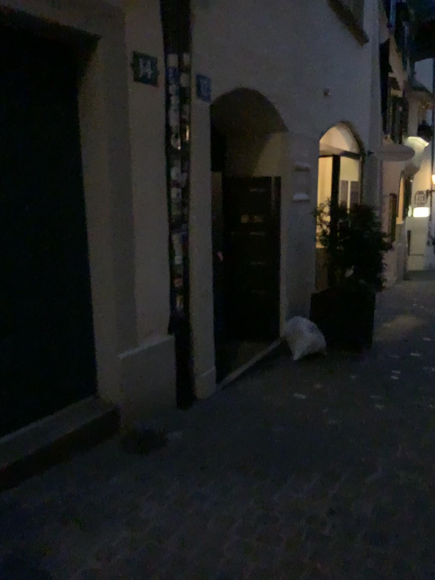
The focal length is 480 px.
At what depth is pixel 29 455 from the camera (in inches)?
94.9

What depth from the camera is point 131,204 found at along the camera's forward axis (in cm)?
280

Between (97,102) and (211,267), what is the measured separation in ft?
4.68

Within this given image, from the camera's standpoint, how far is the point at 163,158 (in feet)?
9.84

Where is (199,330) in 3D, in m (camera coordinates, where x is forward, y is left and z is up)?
(3.53, 0.13, -0.34)

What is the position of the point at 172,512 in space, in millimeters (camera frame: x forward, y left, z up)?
(2148, 197, -1012)

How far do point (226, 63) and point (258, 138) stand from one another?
137 cm

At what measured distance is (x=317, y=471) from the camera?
2574 millimetres

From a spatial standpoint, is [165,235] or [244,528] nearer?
[244,528]

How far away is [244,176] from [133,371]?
270 centimetres

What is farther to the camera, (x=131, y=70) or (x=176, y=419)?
(x=176, y=419)

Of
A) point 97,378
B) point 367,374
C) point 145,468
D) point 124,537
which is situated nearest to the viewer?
point 124,537

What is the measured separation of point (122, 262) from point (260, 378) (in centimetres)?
194

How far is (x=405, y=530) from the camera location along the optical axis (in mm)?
2111

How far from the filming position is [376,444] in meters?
2.97

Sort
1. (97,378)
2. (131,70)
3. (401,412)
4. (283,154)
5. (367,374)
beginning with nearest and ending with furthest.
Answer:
(131,70), (97,378), (401,412), (367,374), (283,154)

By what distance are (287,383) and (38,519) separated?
2468mm

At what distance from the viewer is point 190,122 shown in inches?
125

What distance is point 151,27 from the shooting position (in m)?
2.79

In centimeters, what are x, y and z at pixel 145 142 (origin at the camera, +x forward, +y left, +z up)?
(286, 42, 83)

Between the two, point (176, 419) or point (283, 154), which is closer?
point (176, 419)

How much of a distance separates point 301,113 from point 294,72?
16.2 inches

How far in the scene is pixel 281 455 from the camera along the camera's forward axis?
2.74 metres
